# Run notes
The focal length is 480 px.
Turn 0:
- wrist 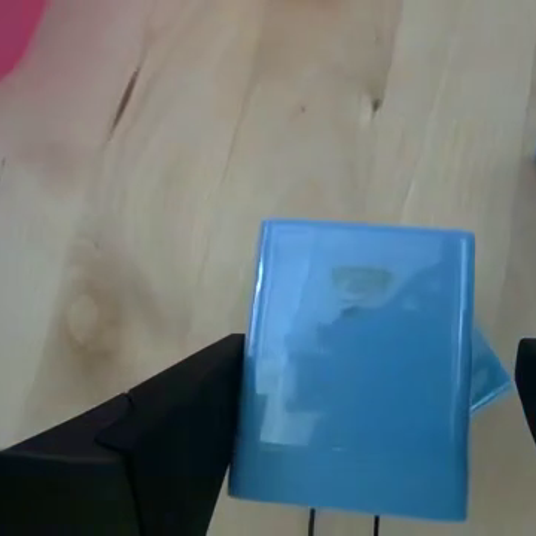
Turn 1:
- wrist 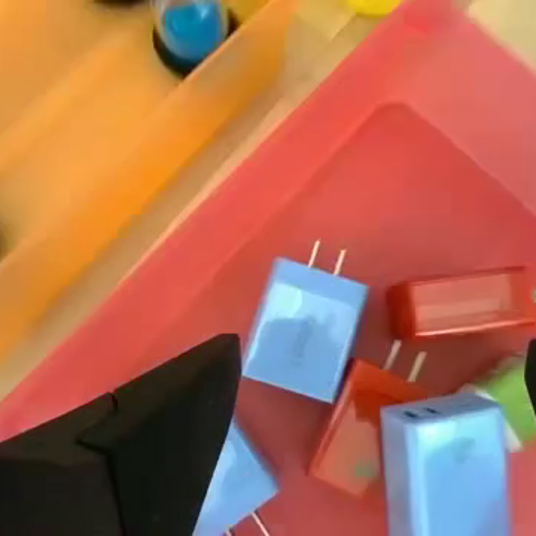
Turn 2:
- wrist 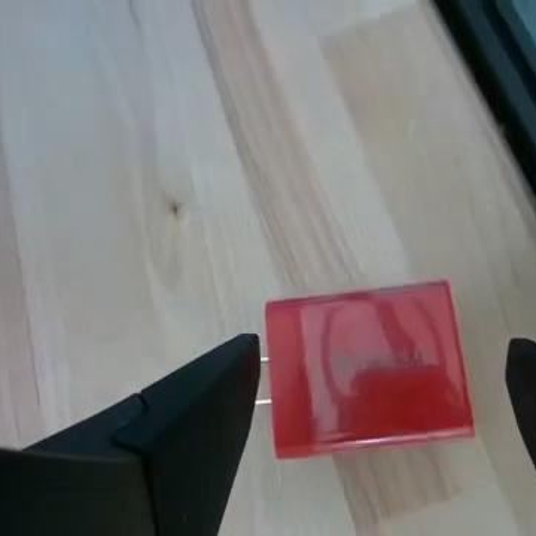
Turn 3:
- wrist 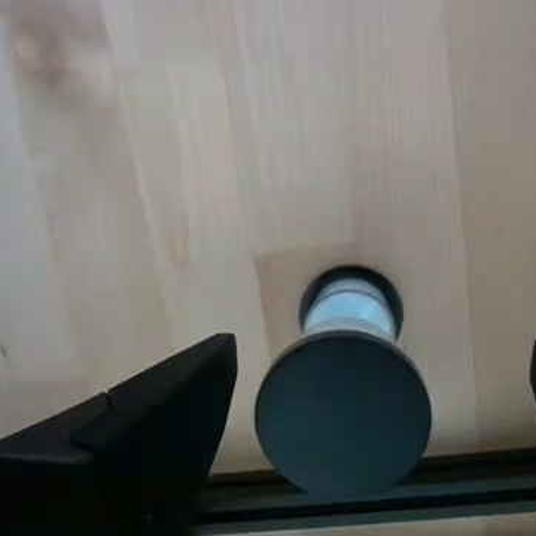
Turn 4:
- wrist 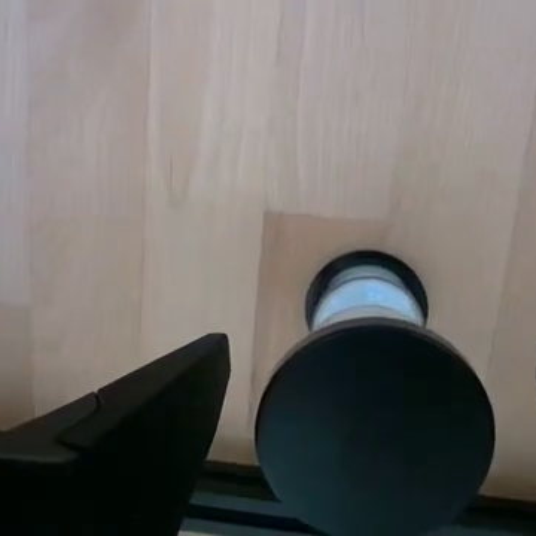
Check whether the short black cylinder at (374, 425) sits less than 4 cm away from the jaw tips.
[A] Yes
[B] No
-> [A] Yes
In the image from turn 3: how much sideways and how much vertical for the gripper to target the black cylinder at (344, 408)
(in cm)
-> 0.8 cm to the left and 1.7 cm down
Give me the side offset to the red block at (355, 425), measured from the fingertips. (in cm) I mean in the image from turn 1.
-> 0.2 cm to the left
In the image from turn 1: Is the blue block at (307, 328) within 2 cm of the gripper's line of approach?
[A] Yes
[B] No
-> [B] No
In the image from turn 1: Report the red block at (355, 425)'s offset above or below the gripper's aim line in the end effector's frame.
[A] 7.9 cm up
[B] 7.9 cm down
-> [B] 7.9 cm down
